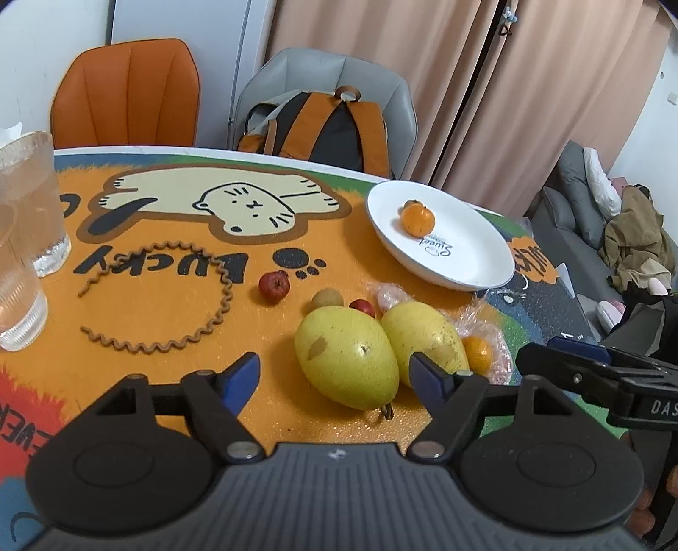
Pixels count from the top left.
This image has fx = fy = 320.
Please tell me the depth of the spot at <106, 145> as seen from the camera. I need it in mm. It's about 712 mm away.
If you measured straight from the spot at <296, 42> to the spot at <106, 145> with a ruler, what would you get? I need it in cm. Around 93.1 cm, point to point.
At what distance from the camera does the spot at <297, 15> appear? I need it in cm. The camera is 100.3 cm from the spot at <297, 15>.
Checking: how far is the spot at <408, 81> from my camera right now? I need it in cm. Around 126.5 cm.
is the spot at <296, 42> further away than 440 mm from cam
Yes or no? yes
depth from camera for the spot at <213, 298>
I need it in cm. Depth: 25.9 cm.
